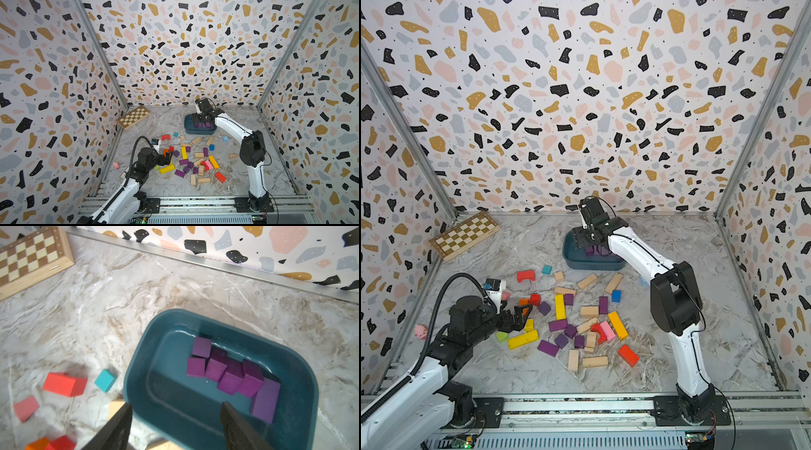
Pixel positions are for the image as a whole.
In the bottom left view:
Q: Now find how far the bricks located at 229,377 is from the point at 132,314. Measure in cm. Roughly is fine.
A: Roughly 23 centimeters in a straight line.
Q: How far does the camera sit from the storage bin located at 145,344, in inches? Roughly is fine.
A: Somewhere near 8 inches.
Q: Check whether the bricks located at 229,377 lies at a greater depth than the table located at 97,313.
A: nope
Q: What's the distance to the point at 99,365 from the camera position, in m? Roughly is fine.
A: About 0.26 meters from the camera.
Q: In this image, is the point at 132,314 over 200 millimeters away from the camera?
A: yep
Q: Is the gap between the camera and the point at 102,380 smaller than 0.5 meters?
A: yep
